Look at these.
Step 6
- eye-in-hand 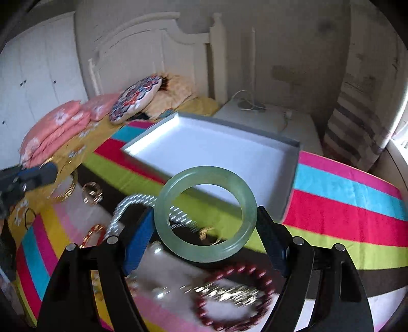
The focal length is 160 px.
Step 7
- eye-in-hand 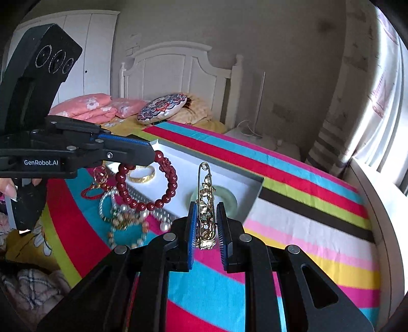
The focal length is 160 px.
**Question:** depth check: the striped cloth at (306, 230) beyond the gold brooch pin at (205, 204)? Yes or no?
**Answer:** Yes

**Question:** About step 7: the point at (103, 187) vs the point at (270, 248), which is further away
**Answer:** point at (103, 187)

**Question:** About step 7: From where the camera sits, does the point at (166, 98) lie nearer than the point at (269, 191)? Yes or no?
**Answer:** No

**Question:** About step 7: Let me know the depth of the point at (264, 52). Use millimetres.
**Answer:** 809

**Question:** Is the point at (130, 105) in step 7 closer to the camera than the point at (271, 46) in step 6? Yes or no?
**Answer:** No

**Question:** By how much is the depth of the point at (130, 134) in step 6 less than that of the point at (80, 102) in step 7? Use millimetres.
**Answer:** 515

